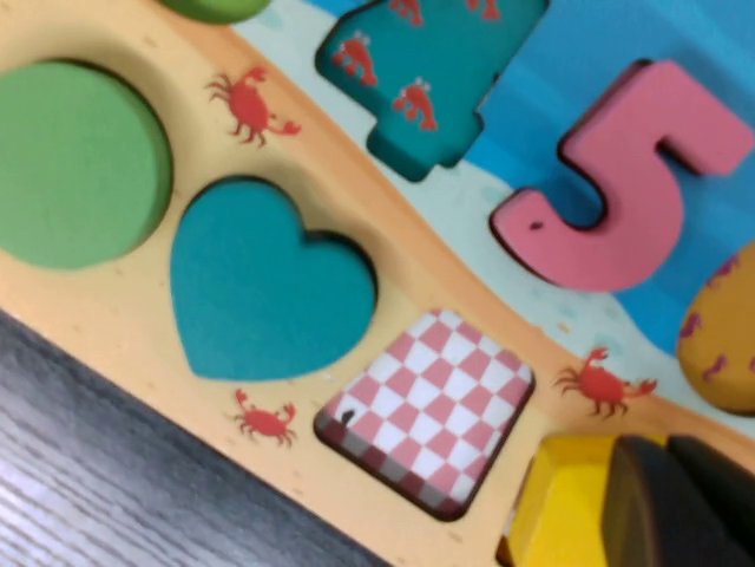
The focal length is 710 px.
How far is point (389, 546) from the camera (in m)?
0.140
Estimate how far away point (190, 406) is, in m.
0.133
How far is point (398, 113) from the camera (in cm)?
12.4
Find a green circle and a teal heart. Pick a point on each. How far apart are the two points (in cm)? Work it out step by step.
Green circle: pixel (74, 161), depth ≈ 11.6 cm
Teal heart: pixel (266, 287), depth ≈ 12.0 cm
Offset in the image plane ≈ 3.6 cm
Depth offset = 12.0 - 11.6 = 0.4 cm
Total distance = √(offset in the image plane² + depth offset²) = √(3.6² + 0.4²) = 3.6 cm
